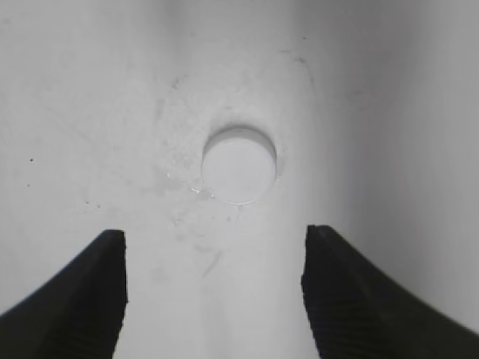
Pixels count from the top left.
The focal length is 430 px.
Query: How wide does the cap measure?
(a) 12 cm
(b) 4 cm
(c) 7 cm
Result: (b)
